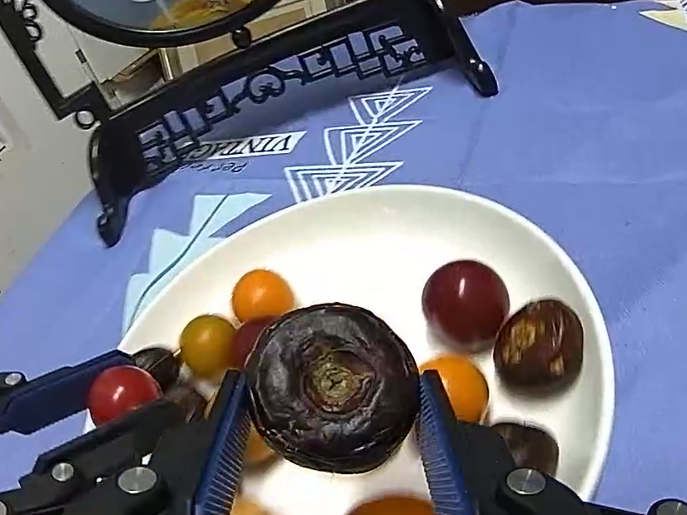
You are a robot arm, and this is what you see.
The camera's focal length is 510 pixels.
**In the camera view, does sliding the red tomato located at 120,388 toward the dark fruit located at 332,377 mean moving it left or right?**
Right.

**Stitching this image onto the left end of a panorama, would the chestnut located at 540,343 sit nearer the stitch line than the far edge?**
Yes.

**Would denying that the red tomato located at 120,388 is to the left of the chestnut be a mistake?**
Yes.

